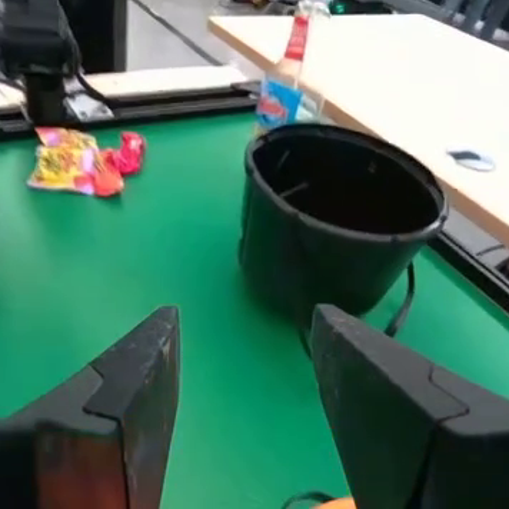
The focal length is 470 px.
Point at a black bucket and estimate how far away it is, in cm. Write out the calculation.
Position in the image: (343, 210)
Opposite edges: (255, 291), (384, 142)
Apparent span = √((384 - 255)² + (291 - 142)²) = 197 px
Physical span ≈ 19.7 cm
Distance = focal length × physical span / apparent span = 470 × 19.7 / 197 = 47.0 cm
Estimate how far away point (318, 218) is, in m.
0.52
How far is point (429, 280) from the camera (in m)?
0.51
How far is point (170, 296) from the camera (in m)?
0.45
